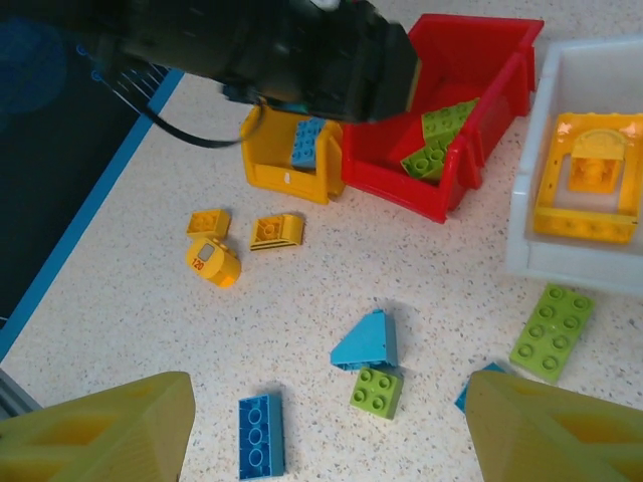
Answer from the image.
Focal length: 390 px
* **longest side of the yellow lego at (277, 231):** 0.056 meters
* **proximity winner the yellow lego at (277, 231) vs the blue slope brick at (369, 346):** The blue slope brick
